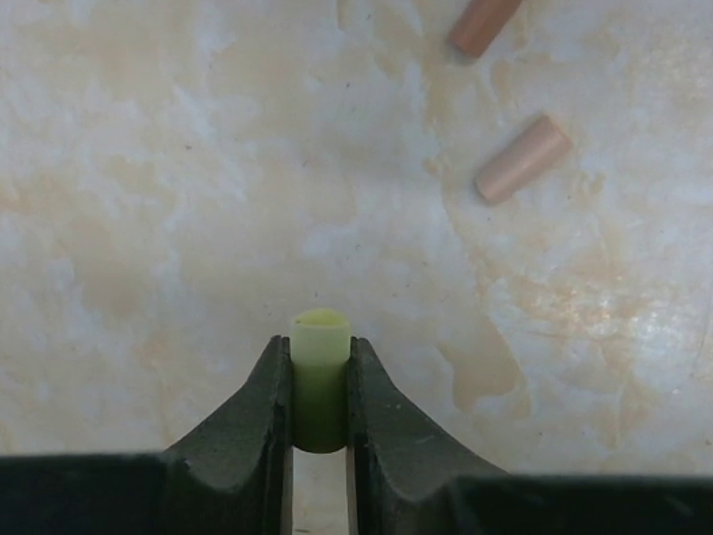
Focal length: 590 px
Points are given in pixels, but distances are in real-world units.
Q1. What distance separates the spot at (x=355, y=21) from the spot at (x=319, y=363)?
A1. 12.8 cm

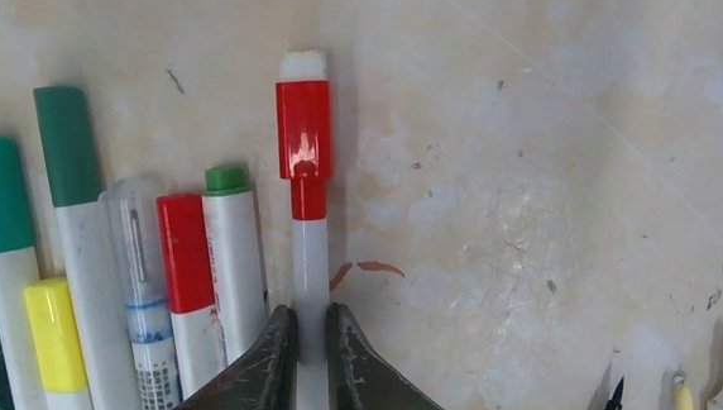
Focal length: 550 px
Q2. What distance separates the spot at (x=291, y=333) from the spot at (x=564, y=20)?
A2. 10.1 cm

